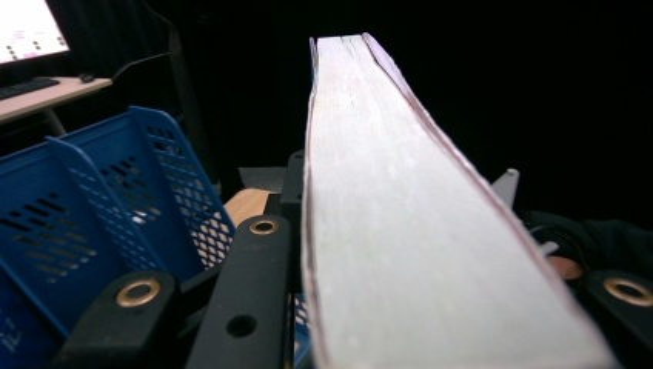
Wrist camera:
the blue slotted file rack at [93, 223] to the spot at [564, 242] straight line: 49.8 cm.
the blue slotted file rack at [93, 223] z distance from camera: 35.4 cm.
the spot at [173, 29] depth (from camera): 124.3 cm.
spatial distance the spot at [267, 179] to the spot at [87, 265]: 125.1 cm.
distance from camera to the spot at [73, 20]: 191.7 cm.
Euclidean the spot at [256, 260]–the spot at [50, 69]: 226.4 cm.
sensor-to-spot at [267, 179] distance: 160.6 cm.
